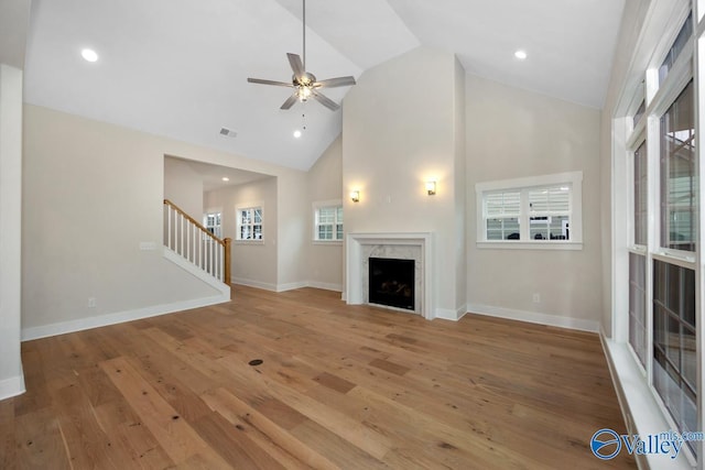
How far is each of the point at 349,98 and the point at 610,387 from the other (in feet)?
18.0

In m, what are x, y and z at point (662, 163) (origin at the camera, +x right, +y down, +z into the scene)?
(1.94, -0.45, 1.76)

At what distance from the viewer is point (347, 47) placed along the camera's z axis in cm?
464

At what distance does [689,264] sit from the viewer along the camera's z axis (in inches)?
50.0

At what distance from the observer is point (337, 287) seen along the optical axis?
6688 mm

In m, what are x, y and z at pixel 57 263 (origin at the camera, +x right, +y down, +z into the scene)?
(-4.00, 0.39, 3.82)

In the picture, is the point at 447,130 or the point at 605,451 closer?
the point at 605,451

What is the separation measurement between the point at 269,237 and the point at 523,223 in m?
5.34

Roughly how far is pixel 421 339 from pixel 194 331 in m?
3.05

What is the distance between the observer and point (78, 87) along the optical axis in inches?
146

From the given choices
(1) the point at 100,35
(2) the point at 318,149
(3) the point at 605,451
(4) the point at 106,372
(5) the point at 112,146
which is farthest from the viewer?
(2) the point at 318,149

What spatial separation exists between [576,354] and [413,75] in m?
4.50

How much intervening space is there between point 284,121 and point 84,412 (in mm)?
5000

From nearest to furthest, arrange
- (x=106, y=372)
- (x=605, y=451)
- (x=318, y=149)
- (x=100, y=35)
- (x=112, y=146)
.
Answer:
(x=605, y=451), (x=106, y=372), (x=100, y=35), (x=112, y=146), (x=318, y=149)

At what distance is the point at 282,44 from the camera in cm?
426

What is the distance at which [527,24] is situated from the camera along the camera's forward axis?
9.25 ft

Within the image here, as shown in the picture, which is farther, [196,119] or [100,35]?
[196,119]

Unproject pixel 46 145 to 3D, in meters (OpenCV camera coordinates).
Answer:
(-4.09, -1.20, 3.77)

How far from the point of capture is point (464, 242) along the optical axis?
470 centimetres

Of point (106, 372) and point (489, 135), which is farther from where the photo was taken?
point (489, 135)

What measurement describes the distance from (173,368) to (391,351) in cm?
225

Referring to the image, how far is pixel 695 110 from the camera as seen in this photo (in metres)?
1.06

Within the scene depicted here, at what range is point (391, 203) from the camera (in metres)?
4.96
